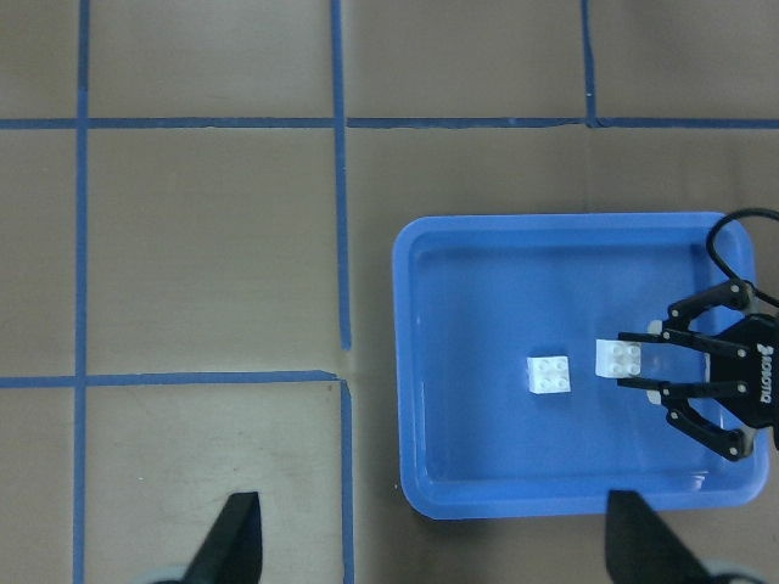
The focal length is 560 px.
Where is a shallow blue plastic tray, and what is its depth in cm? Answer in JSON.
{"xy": [496, 291], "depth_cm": 53.5}
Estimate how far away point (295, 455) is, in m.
0.517
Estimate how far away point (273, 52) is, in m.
0.541
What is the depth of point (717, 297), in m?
0.433
